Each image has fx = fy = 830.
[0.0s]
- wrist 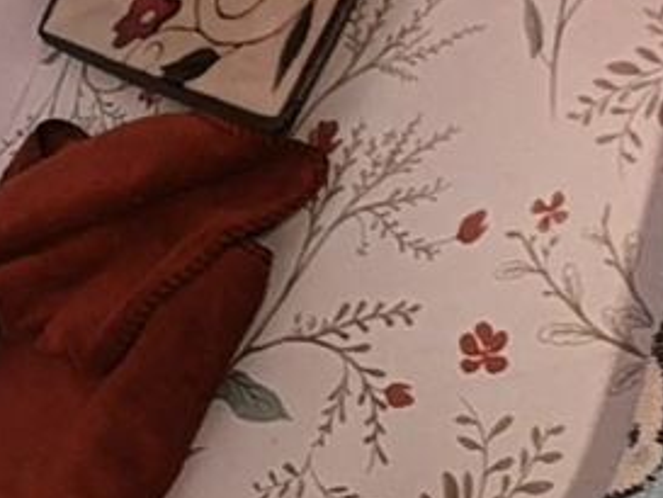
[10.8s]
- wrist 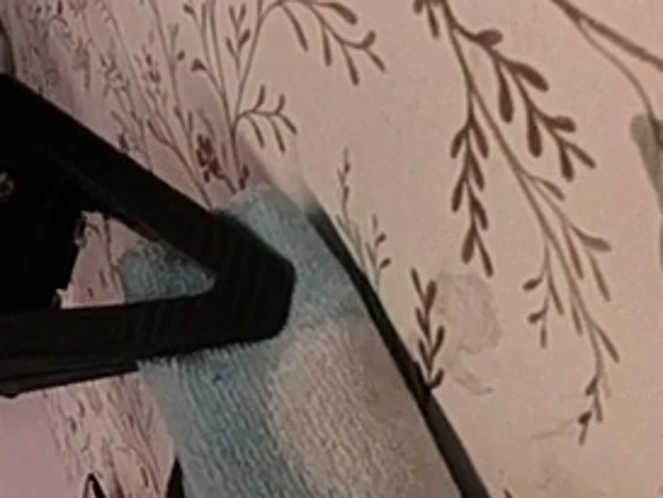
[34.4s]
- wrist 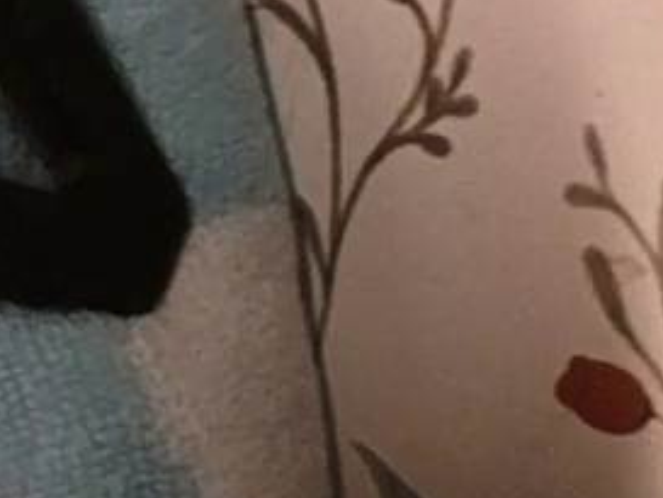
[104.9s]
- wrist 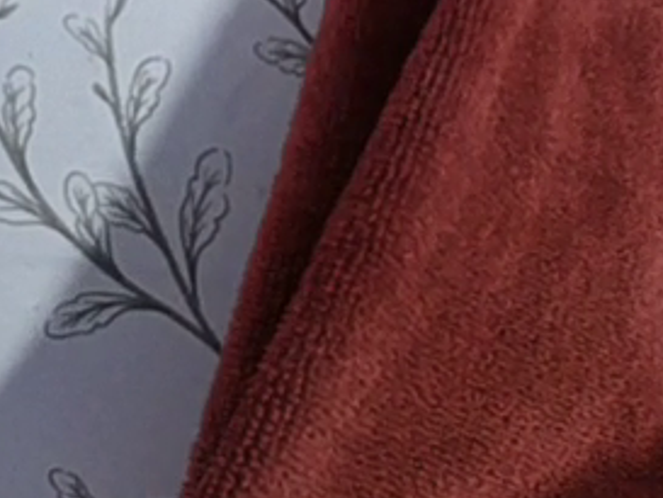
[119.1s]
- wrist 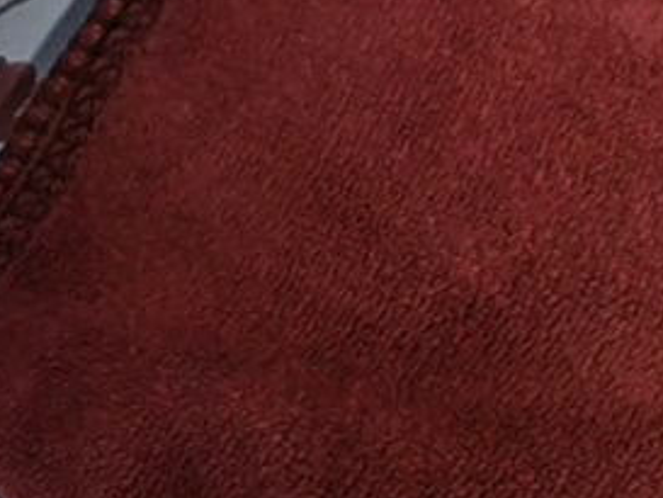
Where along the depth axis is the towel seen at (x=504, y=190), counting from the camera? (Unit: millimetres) 104 millimeters.
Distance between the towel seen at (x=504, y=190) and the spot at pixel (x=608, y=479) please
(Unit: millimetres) 38 millimeters.
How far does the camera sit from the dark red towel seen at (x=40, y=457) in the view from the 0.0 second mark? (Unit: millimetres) 331 millimeters.
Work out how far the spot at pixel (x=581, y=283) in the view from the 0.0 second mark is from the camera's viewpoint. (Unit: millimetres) 233 millimeters.
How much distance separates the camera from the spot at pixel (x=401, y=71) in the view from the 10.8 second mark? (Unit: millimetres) 148 millimeters.
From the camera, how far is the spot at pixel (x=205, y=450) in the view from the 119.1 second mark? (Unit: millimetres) 100 millimeters.
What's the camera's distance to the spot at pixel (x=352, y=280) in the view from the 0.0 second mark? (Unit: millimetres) 280 millimeters.
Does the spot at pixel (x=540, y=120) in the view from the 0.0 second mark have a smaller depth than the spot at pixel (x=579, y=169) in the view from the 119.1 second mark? No.
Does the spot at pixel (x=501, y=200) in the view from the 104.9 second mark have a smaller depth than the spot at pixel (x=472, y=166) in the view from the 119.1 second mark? No.
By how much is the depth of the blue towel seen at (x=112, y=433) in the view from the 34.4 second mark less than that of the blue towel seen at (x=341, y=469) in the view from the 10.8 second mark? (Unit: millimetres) 57 millimeters.
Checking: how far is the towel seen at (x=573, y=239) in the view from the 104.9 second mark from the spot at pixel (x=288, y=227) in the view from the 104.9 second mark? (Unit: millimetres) 52 millimeters.
